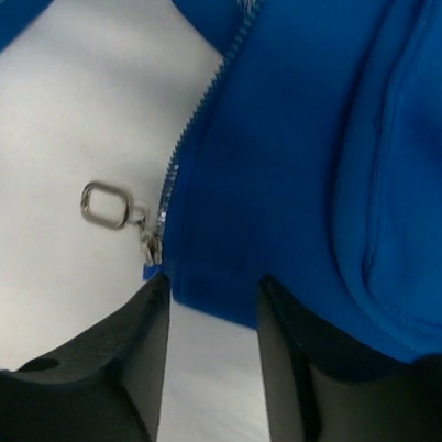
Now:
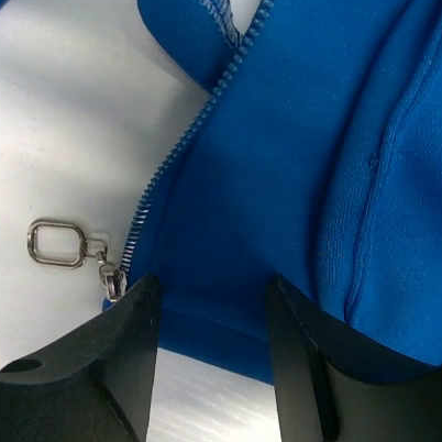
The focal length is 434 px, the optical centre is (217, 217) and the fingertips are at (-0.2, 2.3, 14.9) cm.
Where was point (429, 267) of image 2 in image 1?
[440, 227]
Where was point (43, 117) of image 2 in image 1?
[94, 88]
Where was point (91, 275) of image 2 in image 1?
[133, 239]
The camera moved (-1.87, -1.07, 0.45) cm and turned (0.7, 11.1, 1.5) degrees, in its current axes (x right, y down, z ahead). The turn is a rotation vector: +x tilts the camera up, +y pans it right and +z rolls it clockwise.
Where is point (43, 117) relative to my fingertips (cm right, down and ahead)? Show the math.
Match in image 1: (94, 88)
Lens distortion: small
Corrected for the turn = (94, 88) rotated by (-0.7, -11.1, -1.5) degrees = (-6, 88)
Shift in x = -6 − 43 = -49 px
Pixels from centre = -6 − 217 = -223 px
Depth = (focal length × move right − pixels from centre × move ahead) / shift = (434 × (-1.87) − (-223) × 0.45) / (-49) = (-811.58 − (-100.35)) / (-49) = -711.23 / (-49) = 14.5 cm
Right of the camera = (x − centre x) × depth / focal length = (43 − 217) × 14.5 / 434 = -5.8 cm
Down from the camera = (y − centre y) × depth / focal length = (117 − 217) × 14.5 / 434 = -3.3 cm
Offset = (right, down, depth) − fingertips = (-5.8, -3.3, 14.5) − (-0.2, 2.3, 14.9) = (-5.6, -5.6, -0.4) cm
Between the fingers? no
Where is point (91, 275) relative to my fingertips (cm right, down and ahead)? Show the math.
Match in image 1: (133, 239)
Lens distortion: small
Corrected for the turn = (133, 239) rotated by (-0.7, -11.1, -1.5) degrees = (42, 249)
Shift in x = 42 − 91 = -49 px
Pixels from centre = 42 − 217 = -175 px
Depth = (focal length × move right − pixels from centre × move ahead) / shift = (434 × (-1.87) − (-175) × 0.45) / (-49) = (-811.58 − (-78.75)) / (-49) = -732.83 / (-49) = 15.0 cm
Right of the camera = (x − centre x) × depth / focal length = (91 − 217) × 15.0 / 434 = -4.4 cm
Down from the camera = (y − centre y) × depth / focal length = (275 − 217) × 15.0 / 434 = 2.0 cm
Offset = (right, down, depth) − fingertips = (-4.4, 2.0, 15.0) − (-0.2, 2.3, 14.9) = (-4.2, -0.3, 0.1) cm
Between the fingers? maybe
